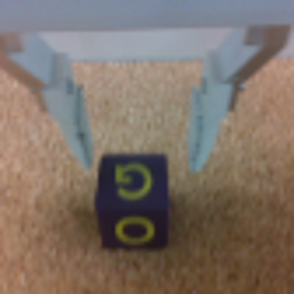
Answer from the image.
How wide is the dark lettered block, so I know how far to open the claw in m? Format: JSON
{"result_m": 0.033}

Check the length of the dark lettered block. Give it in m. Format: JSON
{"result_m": 0.046}

